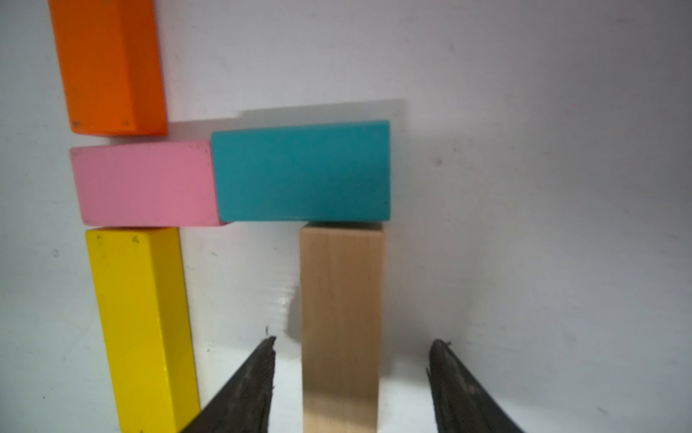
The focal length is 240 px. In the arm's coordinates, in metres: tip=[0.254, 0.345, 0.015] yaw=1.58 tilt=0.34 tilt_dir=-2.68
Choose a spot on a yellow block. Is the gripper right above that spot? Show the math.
Yellow block: pixel (135, 257)
Spot straight below the gripper: (358, 356)
Gap right in the image ~ -0.088 m
Gap up in the image ~ 0.035 m
Image right, in the arm's axes = (cos(yaw), sin(yaw)) = (cos(1.58), sin(1.58)) = (-0.009, 1.000)
Image up, in the arm's axes = (-sin(yaw), cos(yaw)) = (-1.000, -0.009)
Move = gap right * image right + gap up * image up = -0.088 * (-0.009, 1.000) + 0.035 * (-1.000, -0.009) = (-0.034, -0.088) m
Target = tip + move = (0.254, 0.345) + (-0.034, -0.088) = (0.220, 0.257) m
Length of the move = sqrt((-0.034)**2 + (-0.088)**2) = 0.094 m
Lined up (within 0.02 m)? 0.094 >= 0.02, so no
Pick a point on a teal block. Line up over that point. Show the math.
Teal block: pixel (311, 172)
Spot straight below the gripper: (358, 356)
Gap right in the image ~ -0.015 m
Gap up in the image ~ 0.066 m
Image right, in the arm's axes = (cos(yaw), sin(yaw)) = (cos(1.58), sin(1.58)) = (-0.009, 1.000)
Image up, in the arm's axes = (-sin(yaw), cos(yaw)) = (-1.000, -0.009)
Move = gap right * image right + gap up * image up = -0.015 * (-0.009, 1.000) + 0.066 * (-1.000, -0.009) = (-0.066, -0.016) m
Target = tip + move = (0.254, 0.345) + (-0.066, -0.016) = (0.188, 0.329) m
Length of the move = sqrt((-0.066)**2 + (-0.016)**2) = 0.068 m
Lined up to begin with (within 0.02 m)? 0.068 >= 0.02, so no
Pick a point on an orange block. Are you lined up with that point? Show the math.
Orange block: pixel (104, 32)
Spot straight below the gripper: (358, 356)
Gap right in the image ~ -0.086 m
Gap up in the image ~ 0.108 m
Image right, in the arm's axes = (cos(yaw), sin(yaw)) = (cos(1.58), sin(1.58)) = (-0.009, 1.000)
Image up, in the arm's axes = (-sin(yaw), cos(yaw)) = (-1.000, -0.009)
Move = gap right * image right + gap up * image up = -0.086 * (-0.009, 1.000) + 0.108 * (-1.000, -0.009) = (-0.107, -0.087) m
Target = tip + move = (0.254, 0.345) + (-0.107, -0.087) = (0.147, 0.258) m
Length of the move = sqrt((-0.107)**2 + (-0.087)**2) = 0.138 m
Lined up (within 0.02 m)? 0.138 >= 0.02, so no
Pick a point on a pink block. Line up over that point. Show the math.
Pink block: pixel (147, 184)
Spot straight below the gripper: (358, 356)
Gap right in the image ~ -0.076 m
Gap up in the image ~ 0.062 m
Image right, in the arm's axes = (cos(yaw), sin(yaw)) = (cos(1.58), sin(1.58)) = (-0.009, 1.000)
Image up, in the arm's axes = (-sin(yaw), cos(yaw)) = (-1.000, -0.009)
Move = gap right * image right + gap up * image up = -0.076 * (-0.009, 1.000) + 0.062 * (-1.000, -0.009) = (-0.061, -0.077) m
Target = tip + move = (0.254, 0.345) + (-0.061, -0.077) = (0.193, 0.268) m
Length of the move = sqrt((-0.061)**2 + (-0.077)**2) = 0.098 m
Lined up to begin with (within 0.02 m)? 0.098 >= 0.02, so no
